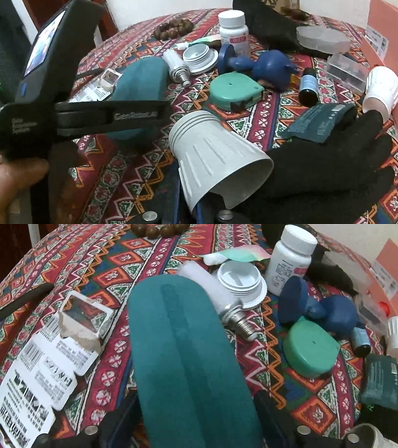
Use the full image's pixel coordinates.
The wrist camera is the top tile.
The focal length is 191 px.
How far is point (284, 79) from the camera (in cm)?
19.7
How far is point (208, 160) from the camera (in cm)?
8.7
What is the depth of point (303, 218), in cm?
10.7
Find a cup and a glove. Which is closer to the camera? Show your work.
Cup: at (216, 157), depth ≈ 8.7 cm
Glove: at (329, 169), depth ≈ 11.4 cm
Depths: 8.7 < 11.4
Closer: cup
